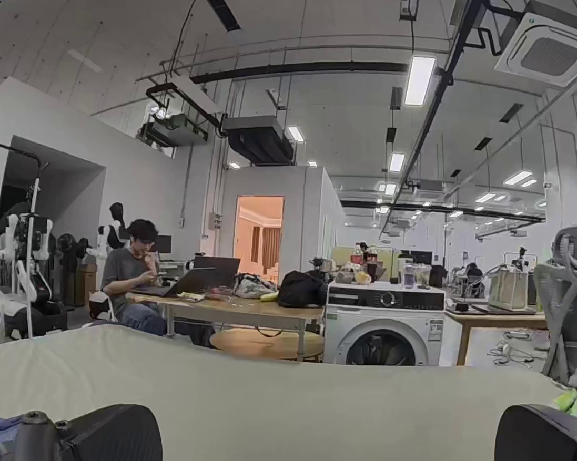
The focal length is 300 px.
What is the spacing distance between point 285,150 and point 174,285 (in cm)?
538.1

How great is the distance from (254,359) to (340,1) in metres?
5.417

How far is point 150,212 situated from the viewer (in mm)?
5679

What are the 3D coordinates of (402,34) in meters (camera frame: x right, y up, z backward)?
(1.929, 3.648, -4.484)

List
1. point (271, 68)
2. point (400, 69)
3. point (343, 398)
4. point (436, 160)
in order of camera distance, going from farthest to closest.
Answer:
1. point (436, 160)
2. point (271, 68)
3. point (400, 69)
4. point (343, 398)

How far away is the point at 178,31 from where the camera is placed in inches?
196.92

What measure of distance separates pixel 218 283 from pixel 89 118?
14.591 feet

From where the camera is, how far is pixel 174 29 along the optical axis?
4.936m

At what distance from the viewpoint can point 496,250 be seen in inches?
257.65

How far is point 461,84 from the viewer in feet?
18.282

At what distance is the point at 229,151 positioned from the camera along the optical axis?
23.277 feet

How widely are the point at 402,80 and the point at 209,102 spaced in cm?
428.6

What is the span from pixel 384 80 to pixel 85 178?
6.461m

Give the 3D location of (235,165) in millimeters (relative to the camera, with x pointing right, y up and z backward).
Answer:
(-1294, 1577, -7104)

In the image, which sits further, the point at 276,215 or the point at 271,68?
the point at 276,215

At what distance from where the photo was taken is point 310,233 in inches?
256.29

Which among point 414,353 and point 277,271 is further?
point 277,271

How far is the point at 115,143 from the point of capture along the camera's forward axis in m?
4.786

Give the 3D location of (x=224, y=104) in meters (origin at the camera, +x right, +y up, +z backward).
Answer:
(-1.434, 2.756, -6.183)

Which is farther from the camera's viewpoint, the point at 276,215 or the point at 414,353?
the point at 276,215

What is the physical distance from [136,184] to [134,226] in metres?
3.707

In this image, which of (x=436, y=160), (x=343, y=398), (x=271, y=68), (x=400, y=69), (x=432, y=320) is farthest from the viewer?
(x=436, y=160)

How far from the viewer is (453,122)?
285.19 inches
